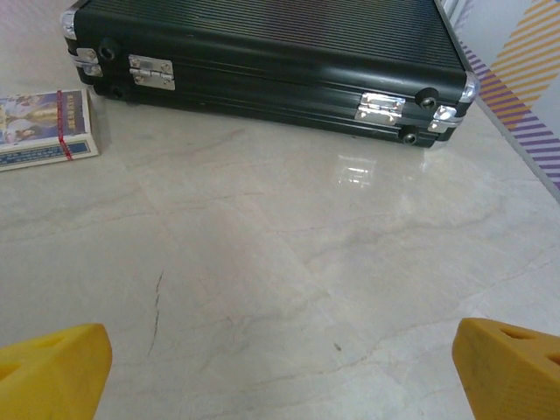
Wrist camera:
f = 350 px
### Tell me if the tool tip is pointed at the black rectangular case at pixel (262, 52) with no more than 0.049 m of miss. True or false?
false

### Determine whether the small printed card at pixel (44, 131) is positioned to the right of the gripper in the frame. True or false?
false

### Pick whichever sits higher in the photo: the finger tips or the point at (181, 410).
the finger tips

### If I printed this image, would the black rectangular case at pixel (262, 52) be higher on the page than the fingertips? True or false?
true

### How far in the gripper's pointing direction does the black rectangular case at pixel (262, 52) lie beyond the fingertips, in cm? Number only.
19.4

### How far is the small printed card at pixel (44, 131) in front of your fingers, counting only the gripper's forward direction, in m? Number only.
0.157

